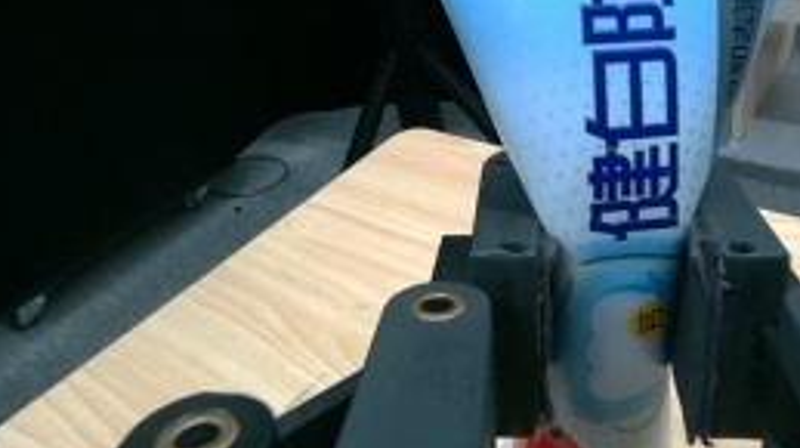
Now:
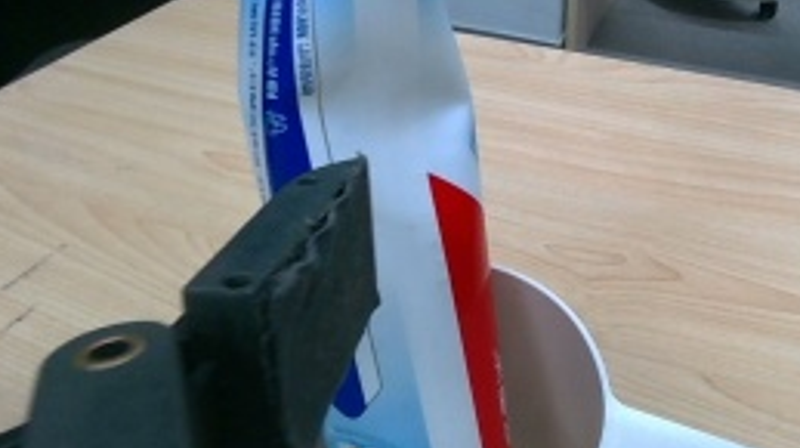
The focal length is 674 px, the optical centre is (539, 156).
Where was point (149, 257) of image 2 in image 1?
hidden
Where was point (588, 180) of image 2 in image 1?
hidden
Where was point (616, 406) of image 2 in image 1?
out of view
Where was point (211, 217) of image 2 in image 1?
hidden
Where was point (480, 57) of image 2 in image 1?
hidden
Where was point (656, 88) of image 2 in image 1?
out of view
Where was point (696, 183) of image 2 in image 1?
out of view
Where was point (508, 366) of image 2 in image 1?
out of view
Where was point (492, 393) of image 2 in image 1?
out of view
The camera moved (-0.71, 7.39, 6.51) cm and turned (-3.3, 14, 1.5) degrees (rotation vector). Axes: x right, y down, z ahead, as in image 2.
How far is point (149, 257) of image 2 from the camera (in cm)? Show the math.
In image 1: hidden, so can't triangulate
Estimated depth ≈ 29.4 cm
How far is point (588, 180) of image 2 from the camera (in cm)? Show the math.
In image 1: hidden, so can't triangulate
Estimated depth ≈ 34.8 cm
